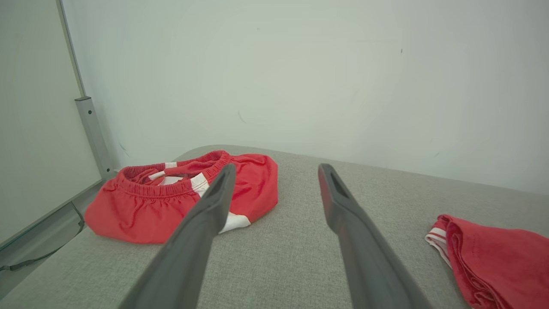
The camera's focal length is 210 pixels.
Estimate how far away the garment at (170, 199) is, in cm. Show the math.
Physical size ≈ 22.4 cm
Edges: (85, 215), (277, 181)
Apparent size = √((277 - 85)² + (215 - 181)²) = 195 px
Depth = focal length · physical size / apparent size = 210 · 22.4 / 195 = 24.1 cm
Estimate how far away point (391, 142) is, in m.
0.54
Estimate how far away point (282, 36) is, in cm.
48.8
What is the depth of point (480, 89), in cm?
45.9
